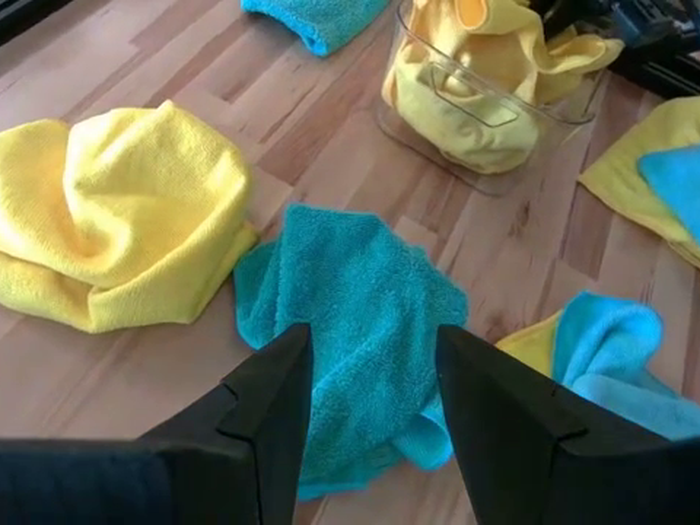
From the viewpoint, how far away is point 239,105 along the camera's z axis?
0.417m

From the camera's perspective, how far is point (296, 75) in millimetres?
451

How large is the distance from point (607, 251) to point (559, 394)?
418 mm

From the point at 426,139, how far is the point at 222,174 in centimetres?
21.1

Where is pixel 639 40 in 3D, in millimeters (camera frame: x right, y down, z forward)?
(242, -186, 400)

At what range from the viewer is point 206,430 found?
0.194 ft

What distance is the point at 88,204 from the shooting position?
29.3 centimetres

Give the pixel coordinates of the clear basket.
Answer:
(487, 101)

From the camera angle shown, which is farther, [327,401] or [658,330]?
[658,330]

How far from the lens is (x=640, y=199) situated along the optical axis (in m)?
0.468

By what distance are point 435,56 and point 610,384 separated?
27.2 cm

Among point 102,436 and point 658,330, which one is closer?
point 102,436

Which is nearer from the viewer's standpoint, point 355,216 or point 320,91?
point 355,216

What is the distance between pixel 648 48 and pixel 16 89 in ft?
2.109

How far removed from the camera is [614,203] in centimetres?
46.1

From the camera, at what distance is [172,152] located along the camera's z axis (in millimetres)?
316

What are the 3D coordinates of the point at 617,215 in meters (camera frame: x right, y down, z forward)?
(0.258, -0.046, 0.461)

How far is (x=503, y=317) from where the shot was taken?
378mm
